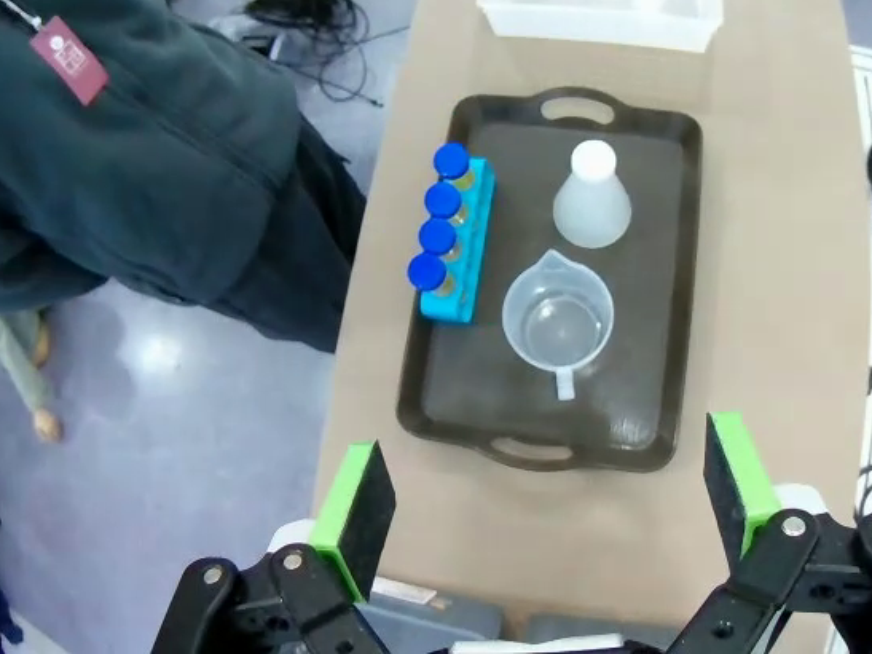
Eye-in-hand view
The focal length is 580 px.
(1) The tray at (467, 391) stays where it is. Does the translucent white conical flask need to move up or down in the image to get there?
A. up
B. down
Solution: B
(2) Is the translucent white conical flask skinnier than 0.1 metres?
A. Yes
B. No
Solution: A
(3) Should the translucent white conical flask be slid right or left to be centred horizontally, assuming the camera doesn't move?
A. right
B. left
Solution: B
